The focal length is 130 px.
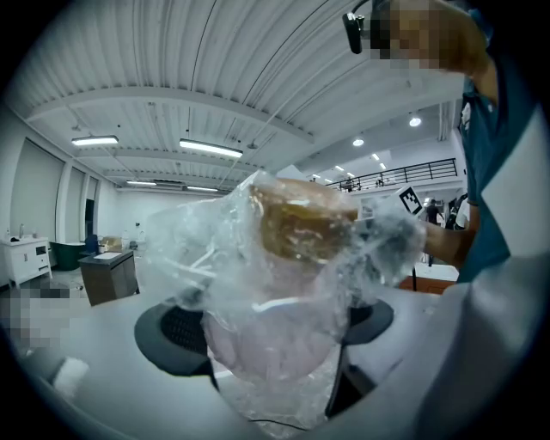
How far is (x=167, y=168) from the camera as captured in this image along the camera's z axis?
3.420m

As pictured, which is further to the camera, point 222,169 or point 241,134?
point 222,169

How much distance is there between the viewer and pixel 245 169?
3.663 m

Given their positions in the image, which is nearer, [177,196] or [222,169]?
[222,169]

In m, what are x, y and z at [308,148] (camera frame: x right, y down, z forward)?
(0.729, -1.436, 2.422)

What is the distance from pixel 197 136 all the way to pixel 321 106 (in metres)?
2.334

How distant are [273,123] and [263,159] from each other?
64.90 inches

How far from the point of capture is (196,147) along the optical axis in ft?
6.559

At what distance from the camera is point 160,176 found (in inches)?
147.57

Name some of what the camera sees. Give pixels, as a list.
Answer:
- container [288,250]

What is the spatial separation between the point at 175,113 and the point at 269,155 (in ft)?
7.414

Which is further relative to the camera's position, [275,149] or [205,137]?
[275,149]

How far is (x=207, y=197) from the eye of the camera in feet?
19.368

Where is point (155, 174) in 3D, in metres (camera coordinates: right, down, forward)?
(-4.229, -1.610, 3.641)

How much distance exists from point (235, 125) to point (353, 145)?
23.397 ft

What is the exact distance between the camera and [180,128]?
181.9cm

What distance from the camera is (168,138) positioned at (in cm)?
202.9

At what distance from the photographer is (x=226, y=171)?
164.48 inches
